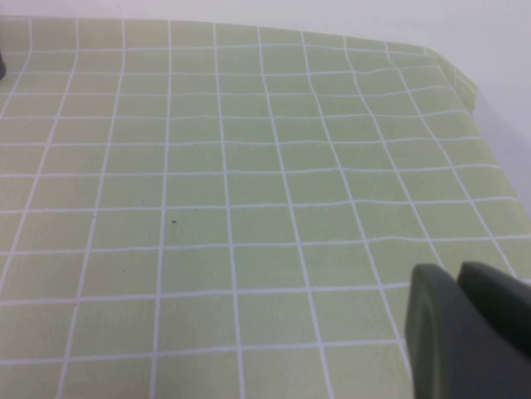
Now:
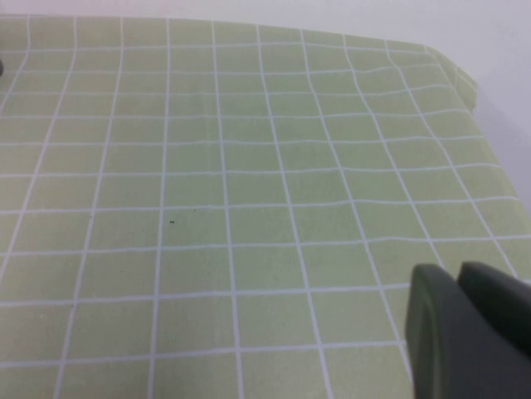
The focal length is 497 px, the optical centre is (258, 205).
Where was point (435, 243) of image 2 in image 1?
[434, 243]
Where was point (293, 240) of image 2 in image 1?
[293, 240]
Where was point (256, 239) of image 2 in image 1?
[257, 239]
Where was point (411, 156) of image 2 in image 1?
[411, 157]
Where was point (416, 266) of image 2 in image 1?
[416, 266]
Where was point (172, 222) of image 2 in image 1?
[173, 222]
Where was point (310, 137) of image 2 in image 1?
[311, 138]
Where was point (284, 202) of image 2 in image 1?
[285, 202]
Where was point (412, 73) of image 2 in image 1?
[412, 74]
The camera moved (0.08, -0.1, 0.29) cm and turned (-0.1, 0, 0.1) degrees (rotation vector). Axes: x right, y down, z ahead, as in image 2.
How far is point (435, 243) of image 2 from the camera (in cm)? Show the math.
Match in image 1: (434, 243)
Lens distortion: small
With the camera's turn undone = (434, 243) rotated by (0.1, 0, -0.1) degrees = (434, 242)
Disparity in x = 434 − 435 = -1 px, too small to triangulate
Estimated depth ≈ 36.0 cm
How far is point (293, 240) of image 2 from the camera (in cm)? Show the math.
Match in image 1: (293, 240)
Lens distortion: small
With the camera's turn undone = (293, 240) rotated by (0.1, 0, -0.1) degrees = (293, 239)
Disparity in y = 239 − 240 = -1 px, too small to triangulate
Estimated depth ≈ 35.3 cm
